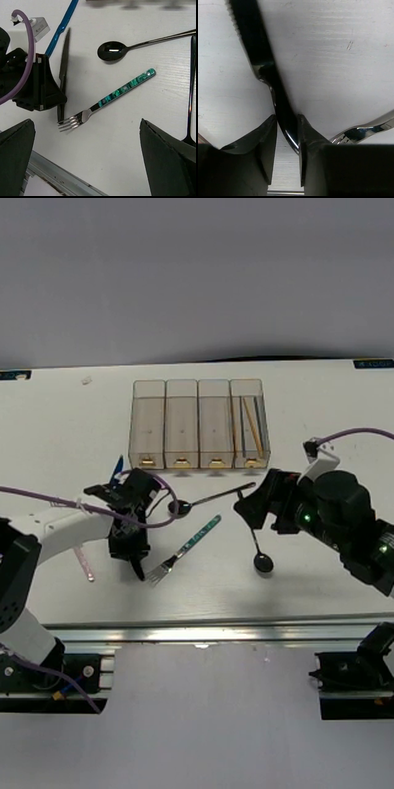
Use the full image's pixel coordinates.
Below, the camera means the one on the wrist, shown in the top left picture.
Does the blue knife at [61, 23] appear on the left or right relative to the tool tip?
left
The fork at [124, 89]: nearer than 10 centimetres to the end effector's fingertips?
Nope.
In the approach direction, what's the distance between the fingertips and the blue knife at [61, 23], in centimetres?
36.4 centimetres along the approach axis.
